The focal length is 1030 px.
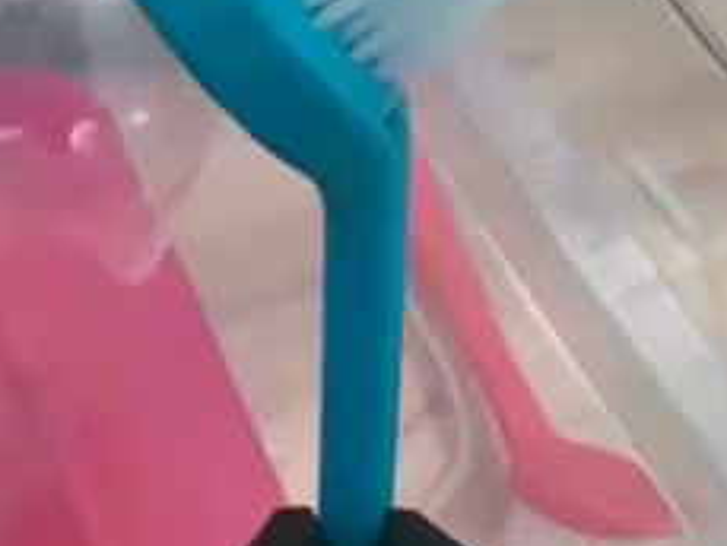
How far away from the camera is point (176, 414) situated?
0.239 meters

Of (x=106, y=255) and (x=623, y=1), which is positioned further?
(x=623, y=1)

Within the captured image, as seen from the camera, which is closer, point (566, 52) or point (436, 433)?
point (436, 433)

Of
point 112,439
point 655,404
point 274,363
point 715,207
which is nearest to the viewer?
point 112,439

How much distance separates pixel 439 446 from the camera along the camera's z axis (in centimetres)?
28.0

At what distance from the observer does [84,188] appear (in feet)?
0.826

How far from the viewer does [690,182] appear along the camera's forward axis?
40.5 cm

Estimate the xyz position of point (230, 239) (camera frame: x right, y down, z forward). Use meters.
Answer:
(-0.037, -0.009, 0.280)

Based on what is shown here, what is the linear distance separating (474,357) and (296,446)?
2.71 inches

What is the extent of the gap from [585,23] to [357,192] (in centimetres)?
36.6

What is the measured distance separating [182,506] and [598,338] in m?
0.159

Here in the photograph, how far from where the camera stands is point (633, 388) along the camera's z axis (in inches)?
12.95

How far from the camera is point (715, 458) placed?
0.332 m

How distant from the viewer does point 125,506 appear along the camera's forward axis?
0.723ft

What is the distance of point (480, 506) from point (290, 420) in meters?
0.058

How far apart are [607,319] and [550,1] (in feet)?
0.483

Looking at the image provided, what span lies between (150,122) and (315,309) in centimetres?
6.6

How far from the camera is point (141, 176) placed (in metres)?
0.261

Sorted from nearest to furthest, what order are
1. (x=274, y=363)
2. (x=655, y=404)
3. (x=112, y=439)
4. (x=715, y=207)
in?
(x=112, y=439)
(x=274, y=363)
(x=655, y=404)
(x=715, y=207)

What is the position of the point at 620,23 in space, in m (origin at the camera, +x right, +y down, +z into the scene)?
(0.102, -0.100, 0.443)

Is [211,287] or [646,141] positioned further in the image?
[646,141]

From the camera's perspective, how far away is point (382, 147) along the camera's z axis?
86mm

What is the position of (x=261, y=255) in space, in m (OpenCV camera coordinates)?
(-0.029, -0.004, 0.283)
